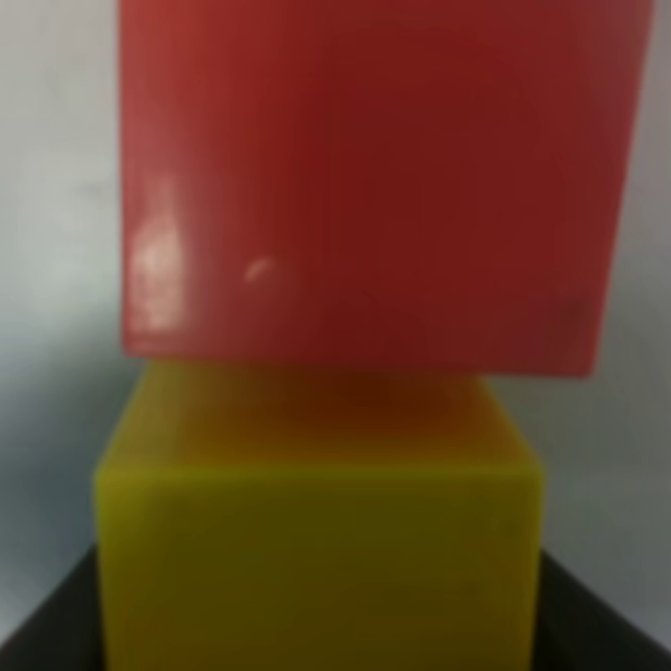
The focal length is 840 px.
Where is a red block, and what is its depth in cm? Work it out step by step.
Location: (369, 182)
Edges: (123, 187), (622, 187)
Size in the image = 622 - 123 = 499 px
Real size: about 4.1 cm
Depth = focal length * real size / size in the image = 840 * 4.1 / 499 = 6.9 cm
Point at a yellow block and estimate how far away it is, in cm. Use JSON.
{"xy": [308, 520], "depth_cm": 7.9}
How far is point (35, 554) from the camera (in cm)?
12.5
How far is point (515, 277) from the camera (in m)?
0.071
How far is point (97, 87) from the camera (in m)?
0.109
